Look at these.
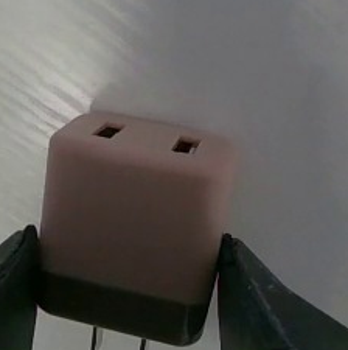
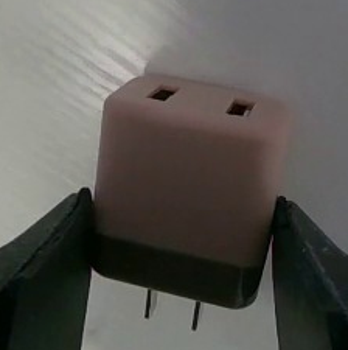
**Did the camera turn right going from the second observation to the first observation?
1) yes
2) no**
1

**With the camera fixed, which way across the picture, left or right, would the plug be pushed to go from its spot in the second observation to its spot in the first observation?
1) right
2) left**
2

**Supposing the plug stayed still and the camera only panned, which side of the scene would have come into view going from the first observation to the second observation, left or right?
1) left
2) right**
1

